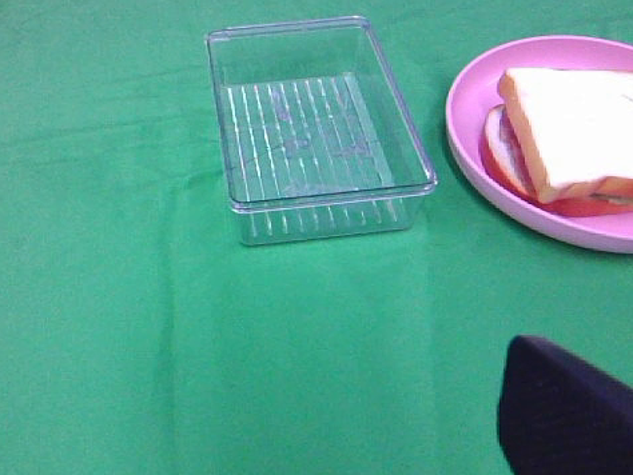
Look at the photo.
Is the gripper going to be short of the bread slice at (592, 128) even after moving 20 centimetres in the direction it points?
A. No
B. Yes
B
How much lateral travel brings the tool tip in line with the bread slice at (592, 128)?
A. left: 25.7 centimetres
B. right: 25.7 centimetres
B
